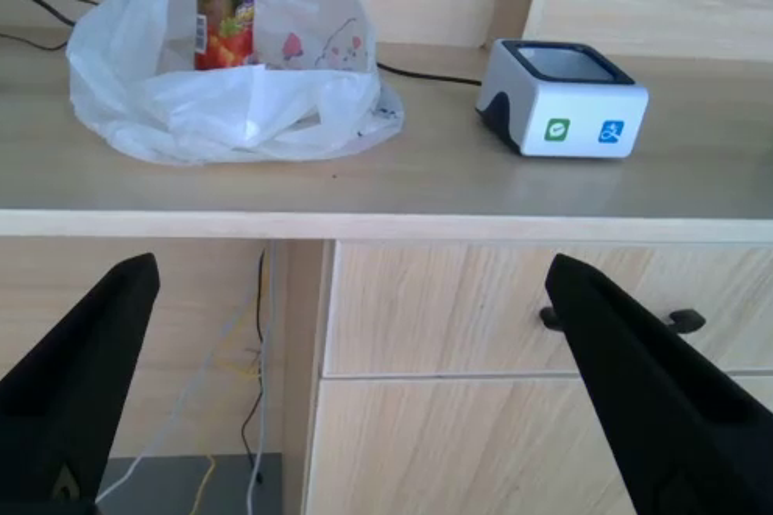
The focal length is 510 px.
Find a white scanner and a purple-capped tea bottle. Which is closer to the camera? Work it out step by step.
White scanner: at (555, 102), depth: about 38.1 cm
Purple-capped tea bottle: at (225, 31), depth: about 45.8 cm
Depths: 38.1 < 45.8
Closer: white scanner
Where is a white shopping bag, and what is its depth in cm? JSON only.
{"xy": [225, 108], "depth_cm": 27.7}
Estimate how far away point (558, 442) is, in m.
0.492
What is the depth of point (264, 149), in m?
0.320
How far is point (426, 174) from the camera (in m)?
0.368
